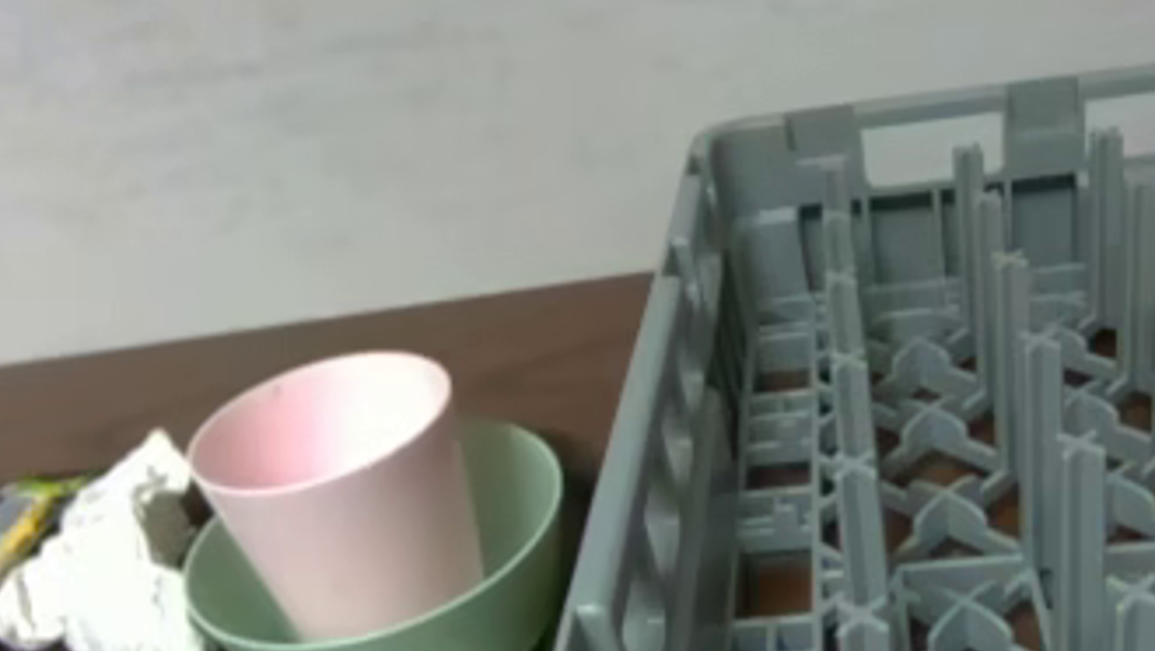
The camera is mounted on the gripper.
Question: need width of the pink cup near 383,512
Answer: 65 millimetres

